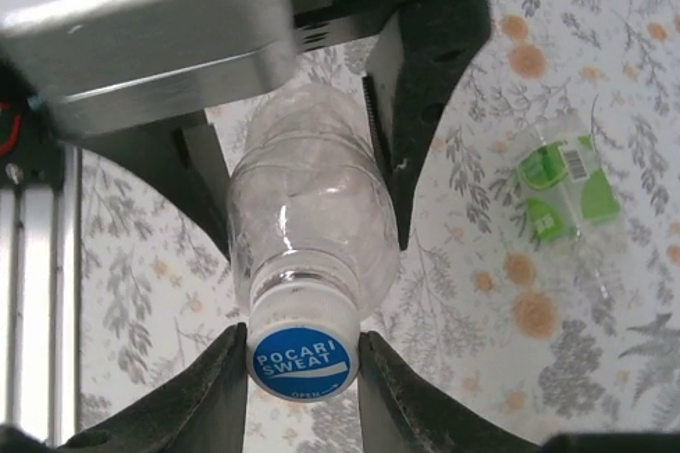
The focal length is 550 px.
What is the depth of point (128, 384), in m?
0.418
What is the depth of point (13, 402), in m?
0.404
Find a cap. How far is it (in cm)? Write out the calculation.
Pixel: (302, 359)
Opposite edges: (303, 279), (303, 400)
Span in pixels = 400 − 279 = 121 px
True span ≈ 3.1 cm
Depth = focal length × true span ÷ span in pixels = 550 × 3.1 ÷ 121 = 14.1 cm
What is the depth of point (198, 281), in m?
0.446
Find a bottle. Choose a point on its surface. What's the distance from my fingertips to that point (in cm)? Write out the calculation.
Where the fingertips would meet: at (303, 340), depth ≈ 14.9 cm
Bottle: at (314, 254), depth ≈ 16.3 cm
Ahead = object depth − fingertip depth = 16.3 − 14.9 = 1.4 cm
Right of the fingertips ≈ 0.3 cm
Down from the fingertips ≈ -2.4 cm
Distance = √(ahead² + right² + down²) = √(1.4² + 0.3² + (-2.4)²) = 2.8 cm
